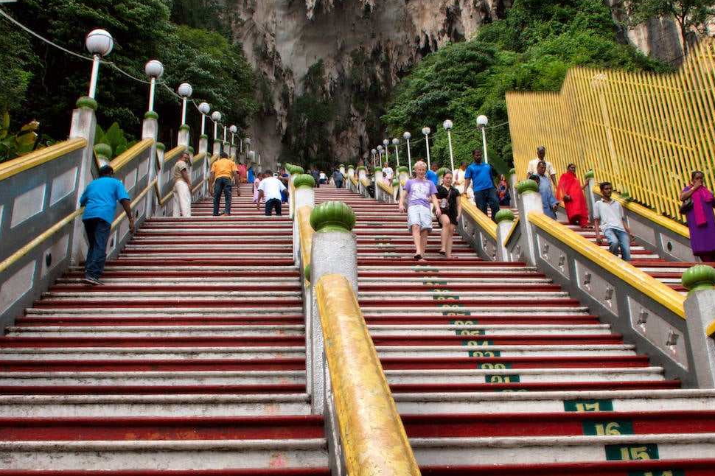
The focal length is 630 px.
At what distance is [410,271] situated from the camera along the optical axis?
707cm

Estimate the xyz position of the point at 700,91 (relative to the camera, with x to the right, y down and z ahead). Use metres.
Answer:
(4.87, -2.09, 9.00)

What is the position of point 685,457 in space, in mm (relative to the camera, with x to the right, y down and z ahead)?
(1663, 1114, 3251)

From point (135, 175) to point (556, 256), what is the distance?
6.20 meters

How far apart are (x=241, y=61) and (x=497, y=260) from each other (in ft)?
94.0

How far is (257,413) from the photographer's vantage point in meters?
3.48

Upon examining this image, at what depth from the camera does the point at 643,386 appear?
4.40 m

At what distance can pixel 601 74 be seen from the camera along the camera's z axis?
11406 millimetres

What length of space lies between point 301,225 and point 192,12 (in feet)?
114

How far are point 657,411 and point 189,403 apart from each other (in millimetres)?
2642

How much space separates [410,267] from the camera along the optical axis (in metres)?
7.31

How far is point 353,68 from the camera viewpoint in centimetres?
4410

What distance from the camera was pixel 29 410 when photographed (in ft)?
11.3

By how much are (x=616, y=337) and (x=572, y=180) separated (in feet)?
14.9

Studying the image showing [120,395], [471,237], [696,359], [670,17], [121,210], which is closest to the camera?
[120,395]

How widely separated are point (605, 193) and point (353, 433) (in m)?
6.41

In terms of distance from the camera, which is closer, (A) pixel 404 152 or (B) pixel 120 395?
(B) pixel 120 395

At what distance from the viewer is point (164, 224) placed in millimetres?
9696

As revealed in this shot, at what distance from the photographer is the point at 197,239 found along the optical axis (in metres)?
8.71

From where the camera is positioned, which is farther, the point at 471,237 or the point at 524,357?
the point at 471,237

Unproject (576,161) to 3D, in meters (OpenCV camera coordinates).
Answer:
(4.16, -1.45, 12.02)

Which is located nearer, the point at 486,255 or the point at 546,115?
the point at 486,255

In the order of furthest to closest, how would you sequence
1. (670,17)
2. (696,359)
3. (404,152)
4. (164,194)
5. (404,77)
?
(404,77)
(404,152)
(670,17)
(164,194)
(696,359)
